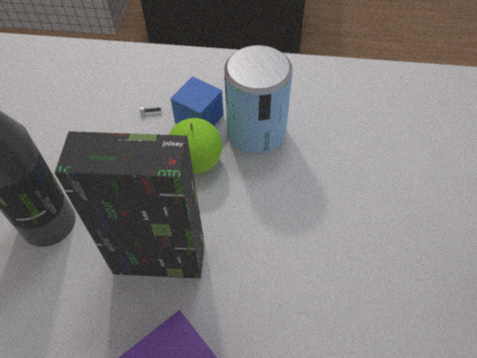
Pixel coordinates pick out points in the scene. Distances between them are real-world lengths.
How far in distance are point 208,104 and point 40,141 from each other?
0.219 metres

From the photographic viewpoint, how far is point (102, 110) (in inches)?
24.54

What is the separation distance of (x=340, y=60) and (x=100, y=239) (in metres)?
0.425

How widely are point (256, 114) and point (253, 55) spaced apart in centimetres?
6.5

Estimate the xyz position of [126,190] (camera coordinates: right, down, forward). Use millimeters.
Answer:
(-84, 9, 355)

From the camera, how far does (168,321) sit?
41.7 cm

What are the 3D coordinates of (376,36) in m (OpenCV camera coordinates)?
(0.495, -0.509, 1.697)

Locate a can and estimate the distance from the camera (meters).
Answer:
(257, 98), 0.495 meters

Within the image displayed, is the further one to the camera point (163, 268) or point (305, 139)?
point (305, 139)

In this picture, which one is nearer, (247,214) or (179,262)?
(179,262)

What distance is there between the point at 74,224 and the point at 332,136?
0.324m

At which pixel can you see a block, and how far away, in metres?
(197,102), 0.567 metres

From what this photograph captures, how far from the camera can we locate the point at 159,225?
0.398 meters

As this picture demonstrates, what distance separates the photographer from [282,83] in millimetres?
495

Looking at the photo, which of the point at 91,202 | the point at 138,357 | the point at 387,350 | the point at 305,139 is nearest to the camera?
the point at 91,202

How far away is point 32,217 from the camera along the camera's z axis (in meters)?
0.464

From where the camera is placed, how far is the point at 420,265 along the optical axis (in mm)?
493

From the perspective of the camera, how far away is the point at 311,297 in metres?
0.475

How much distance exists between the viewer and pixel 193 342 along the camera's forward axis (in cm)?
40.6
